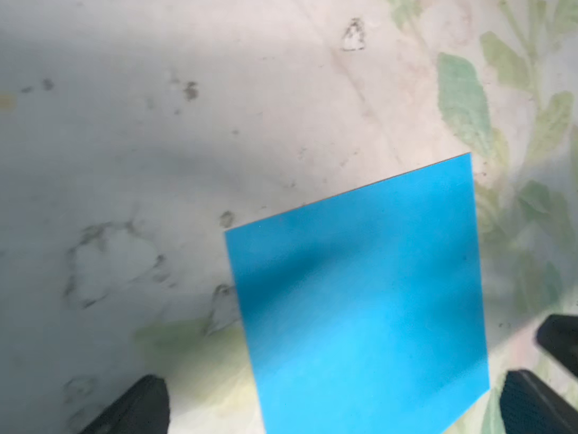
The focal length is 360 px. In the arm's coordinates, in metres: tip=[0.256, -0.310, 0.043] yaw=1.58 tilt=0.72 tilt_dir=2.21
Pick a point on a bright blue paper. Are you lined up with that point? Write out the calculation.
Bright blue paper: at (359, 271)
Spot straight below the gripper: (284, 331)
Error right in the picture ≈ 0.031 m
Error up in the picture ≈ 0.014 m
Picture right, in the arm's axes = (cos(yaw), sin(yaw)) = (cos(1.58), sin(1.58)) = (-0.009, 1.000)
Picture up, in the arm's axes = (-sin(yaw), cos(yaw)) = (-1.000, -0.009)
Move = error right · picture right + error up · picture up = 0.031 · (-0.009, 1.000) + 0.014 · (-1.000, -0.009) = (-0.014, 0.031) m
New position = tip + move = (0.256, -0.310) + (-0.014, 0.031) = (0.242, -0.279) m
Distance to move = √((-0.014)² + 0.031²) = 0.034 m
Lined up (within 0.02 m)? 0.034 ≥ 0.02, so no
